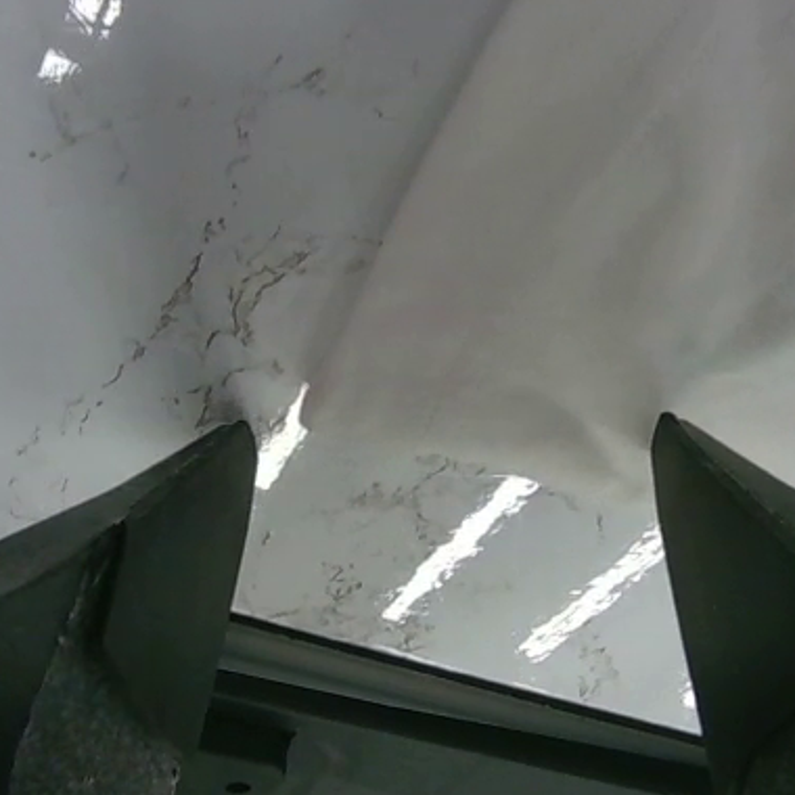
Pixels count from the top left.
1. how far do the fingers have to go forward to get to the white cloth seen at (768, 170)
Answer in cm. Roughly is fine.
2 centimeters
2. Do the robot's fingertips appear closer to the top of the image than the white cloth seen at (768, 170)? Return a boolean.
false
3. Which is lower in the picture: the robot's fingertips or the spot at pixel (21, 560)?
the spot at pixel (21, 560)
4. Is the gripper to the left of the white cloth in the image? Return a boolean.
true
